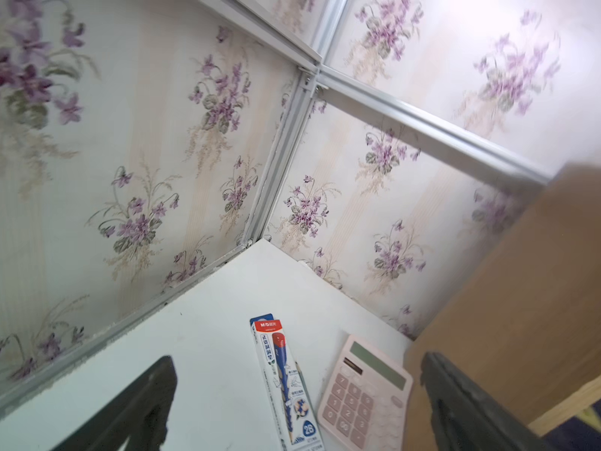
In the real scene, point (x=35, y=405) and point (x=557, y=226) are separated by twenty-three inches, point to point.
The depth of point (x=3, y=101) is seven inches.
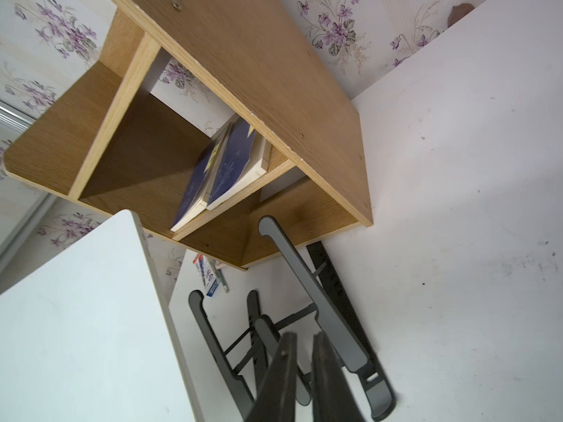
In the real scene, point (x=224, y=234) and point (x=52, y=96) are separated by twenty-four inches, point to point.
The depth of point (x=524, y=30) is twelve inches.
